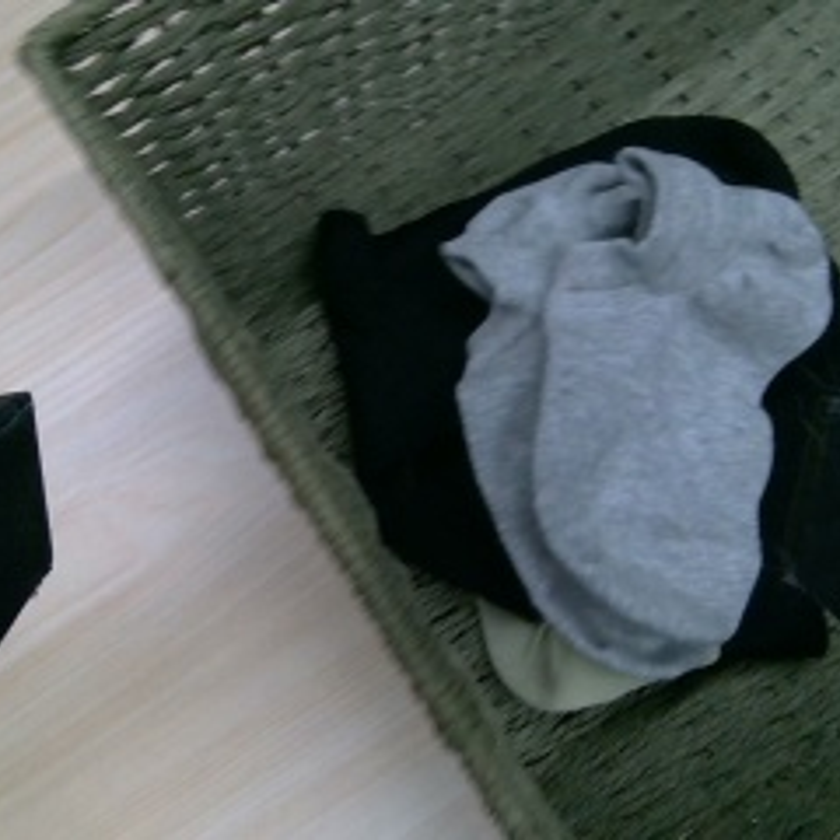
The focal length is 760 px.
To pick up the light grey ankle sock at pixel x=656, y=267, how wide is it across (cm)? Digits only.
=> 9.0
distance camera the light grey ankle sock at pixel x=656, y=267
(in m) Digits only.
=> 0.210
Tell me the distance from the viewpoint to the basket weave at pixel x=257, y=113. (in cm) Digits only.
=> 23.1
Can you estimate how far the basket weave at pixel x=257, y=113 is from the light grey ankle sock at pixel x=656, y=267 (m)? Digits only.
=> 0.126
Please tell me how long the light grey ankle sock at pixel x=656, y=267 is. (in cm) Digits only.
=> 13.0
